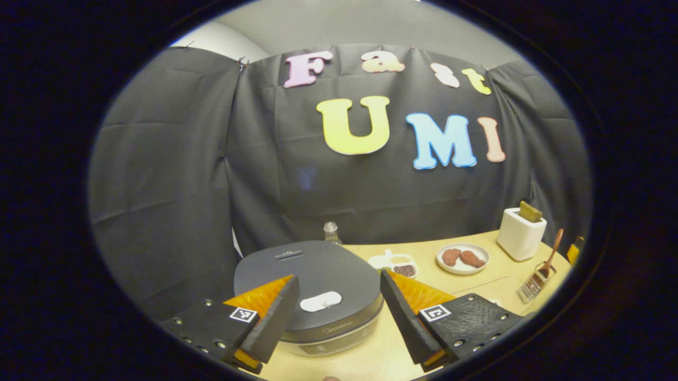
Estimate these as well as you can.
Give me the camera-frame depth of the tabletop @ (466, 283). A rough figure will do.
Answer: 0.33m
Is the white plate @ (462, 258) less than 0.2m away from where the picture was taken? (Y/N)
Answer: N
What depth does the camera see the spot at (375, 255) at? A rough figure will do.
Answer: 0.65m
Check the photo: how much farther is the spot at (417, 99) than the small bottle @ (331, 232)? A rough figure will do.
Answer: 0.18m
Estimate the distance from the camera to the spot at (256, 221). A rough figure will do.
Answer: 0.79m
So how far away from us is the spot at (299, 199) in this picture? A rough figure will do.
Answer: 0.80m
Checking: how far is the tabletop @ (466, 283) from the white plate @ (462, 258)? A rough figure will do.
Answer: 0.14m
